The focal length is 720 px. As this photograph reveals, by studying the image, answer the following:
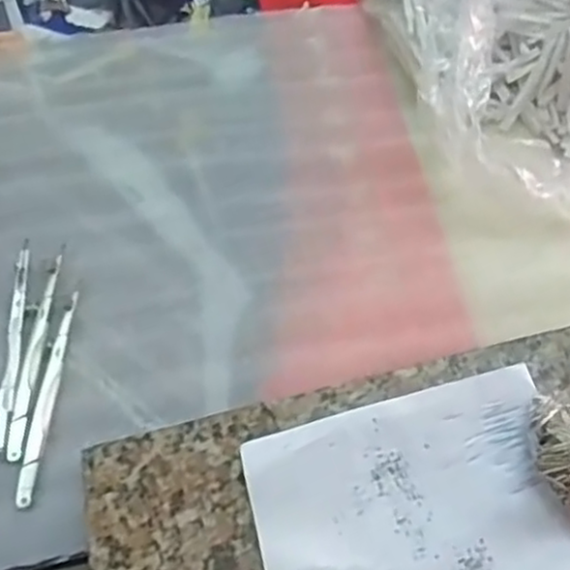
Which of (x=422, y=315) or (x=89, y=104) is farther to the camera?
(x=89, y=104)

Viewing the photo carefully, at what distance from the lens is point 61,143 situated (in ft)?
1.393

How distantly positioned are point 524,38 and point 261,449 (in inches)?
10.73

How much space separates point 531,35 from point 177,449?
11.55 inches

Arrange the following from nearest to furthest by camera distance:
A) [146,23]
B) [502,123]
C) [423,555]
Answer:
1. [423,555]
2. [502,123]
3. [146,23]

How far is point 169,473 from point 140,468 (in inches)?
0.48

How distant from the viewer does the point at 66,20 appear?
18.46 inches

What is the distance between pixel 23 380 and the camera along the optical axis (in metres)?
0.357

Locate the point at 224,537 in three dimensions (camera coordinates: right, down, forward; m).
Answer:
(-0.023, 0.100, 0.292)

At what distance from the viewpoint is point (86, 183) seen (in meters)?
0.411

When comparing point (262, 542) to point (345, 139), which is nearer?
point (262, 542)

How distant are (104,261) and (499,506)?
0.230m

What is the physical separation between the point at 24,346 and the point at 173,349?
69 millimetres

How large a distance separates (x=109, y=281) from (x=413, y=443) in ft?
0.584

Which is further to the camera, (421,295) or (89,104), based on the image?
(89,104)

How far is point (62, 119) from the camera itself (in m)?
0.431

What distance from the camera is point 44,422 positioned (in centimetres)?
34.9

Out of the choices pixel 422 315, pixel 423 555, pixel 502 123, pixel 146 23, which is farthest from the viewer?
pixel 146 23

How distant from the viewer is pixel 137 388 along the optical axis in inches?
14.02

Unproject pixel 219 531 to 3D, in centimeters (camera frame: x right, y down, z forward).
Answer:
(-2.5, 9.8, 29.3)

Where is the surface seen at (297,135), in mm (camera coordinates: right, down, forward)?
(8, -85, 413)

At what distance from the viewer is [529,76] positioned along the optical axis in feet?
1.304

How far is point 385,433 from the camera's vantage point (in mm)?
300
